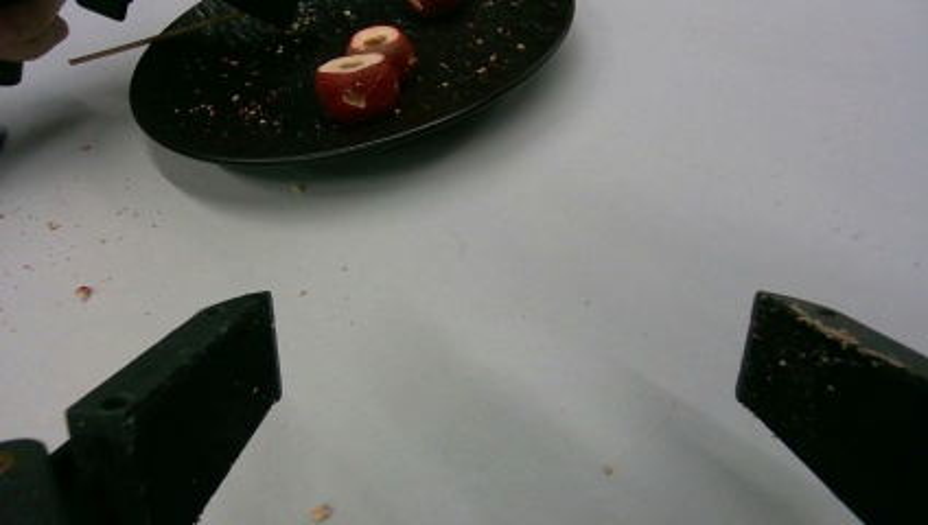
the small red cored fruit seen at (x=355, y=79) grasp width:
1.2in
